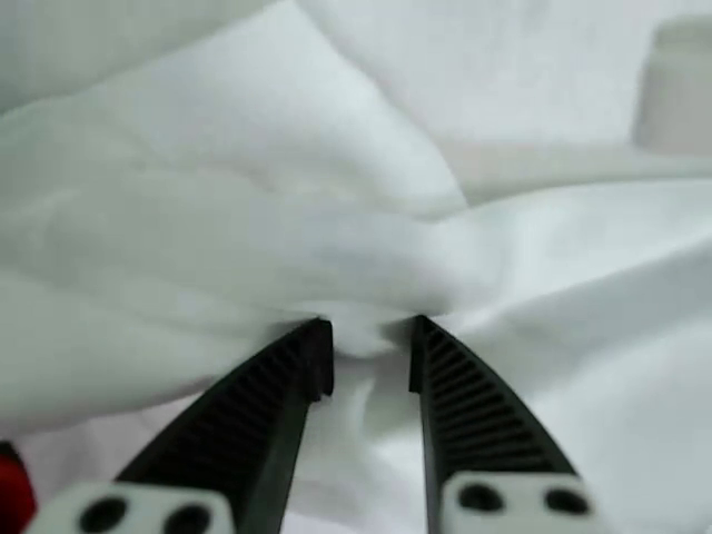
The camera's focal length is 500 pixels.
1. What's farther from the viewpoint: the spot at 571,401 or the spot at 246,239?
the spot at 571,401
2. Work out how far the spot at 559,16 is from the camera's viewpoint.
~9.5 centimetres
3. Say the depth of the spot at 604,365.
~14.1 centimetres
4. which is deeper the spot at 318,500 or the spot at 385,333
the spot at 318,500
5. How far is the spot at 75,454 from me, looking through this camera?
~14.4 centimetres
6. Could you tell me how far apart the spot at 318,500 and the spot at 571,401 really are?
~8.6 centimetres
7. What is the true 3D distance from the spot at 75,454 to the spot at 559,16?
~16.3 centimetres
